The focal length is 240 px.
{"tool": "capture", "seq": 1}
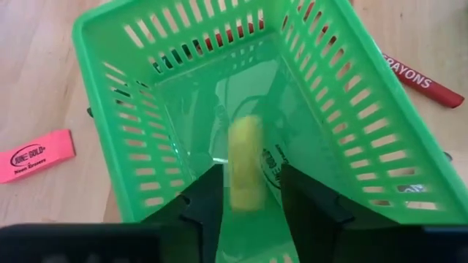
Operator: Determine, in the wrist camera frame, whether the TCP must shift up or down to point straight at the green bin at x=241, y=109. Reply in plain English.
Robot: Up, as the camera sees it.
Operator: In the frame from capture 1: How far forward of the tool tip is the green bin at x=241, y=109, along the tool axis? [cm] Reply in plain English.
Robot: Roughly 4.7 cm ahead of the tips.
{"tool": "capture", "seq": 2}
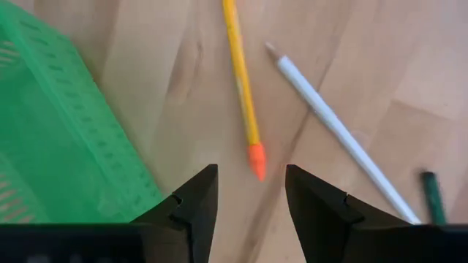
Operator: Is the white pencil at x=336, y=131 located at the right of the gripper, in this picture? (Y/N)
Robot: Y
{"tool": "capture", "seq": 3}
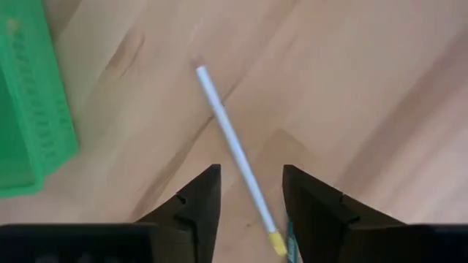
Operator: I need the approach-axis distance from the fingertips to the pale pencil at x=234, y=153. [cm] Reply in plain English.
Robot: 7.9 cm more.
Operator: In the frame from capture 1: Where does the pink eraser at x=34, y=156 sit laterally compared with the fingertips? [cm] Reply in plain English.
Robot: 13.9 cm left, more or less.
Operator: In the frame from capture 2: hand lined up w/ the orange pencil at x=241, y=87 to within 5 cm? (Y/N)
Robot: Y
